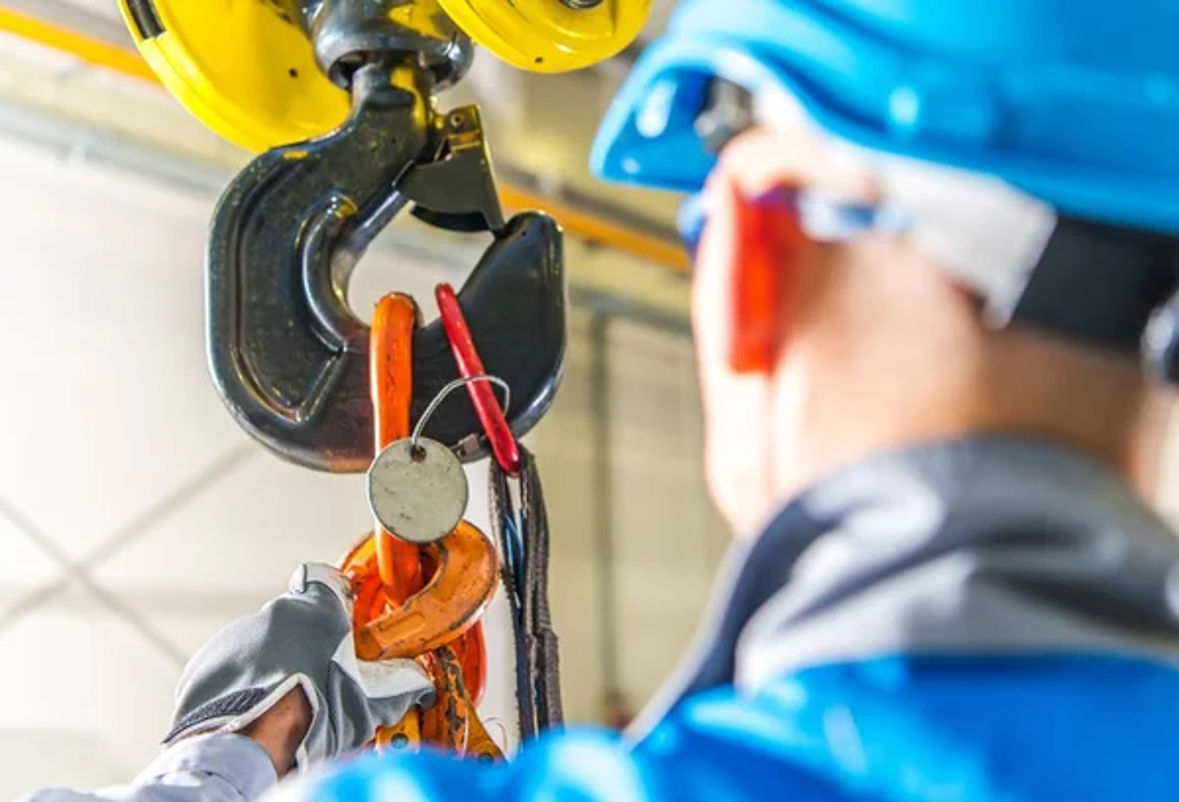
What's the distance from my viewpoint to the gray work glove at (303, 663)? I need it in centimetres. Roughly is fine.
112
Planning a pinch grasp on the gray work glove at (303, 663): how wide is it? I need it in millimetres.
112
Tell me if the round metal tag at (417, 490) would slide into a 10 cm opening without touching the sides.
Yes.
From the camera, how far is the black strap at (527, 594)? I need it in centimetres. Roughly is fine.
115
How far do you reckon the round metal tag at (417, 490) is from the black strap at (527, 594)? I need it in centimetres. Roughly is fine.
9
